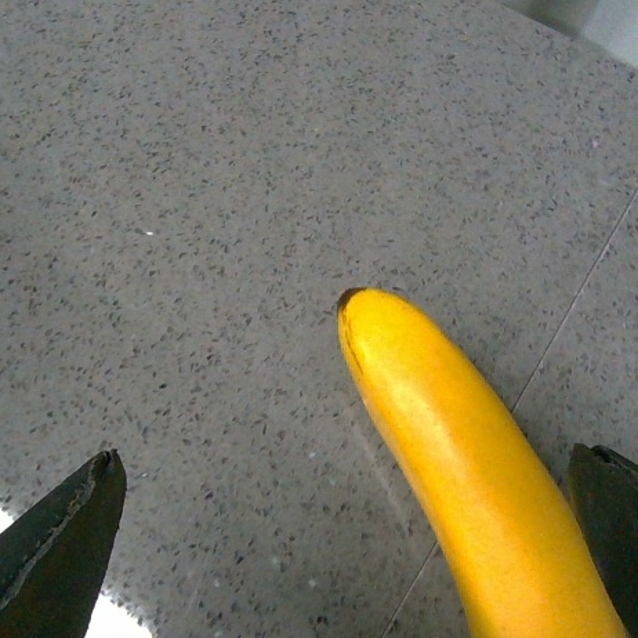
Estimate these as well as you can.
1. What distance is the yellow banana located at (537, 604) from the robot's fingertips? A rough figure will do.
8 cm
